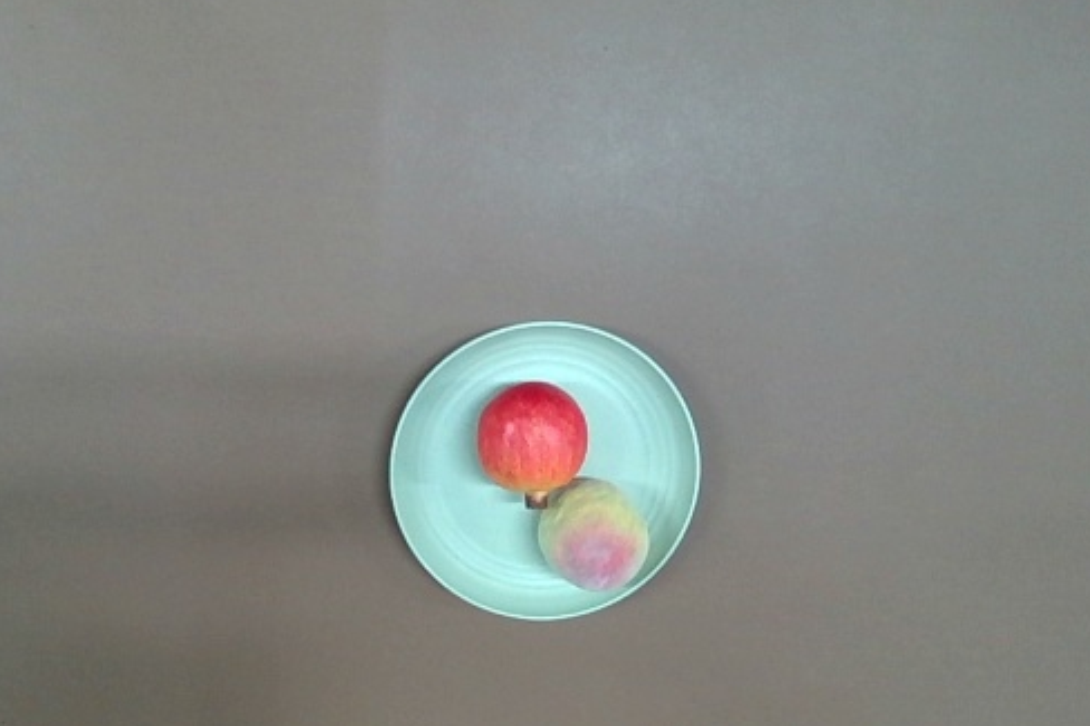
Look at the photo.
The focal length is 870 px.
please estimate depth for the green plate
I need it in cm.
66.2 cm.
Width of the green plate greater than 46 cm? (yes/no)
No.
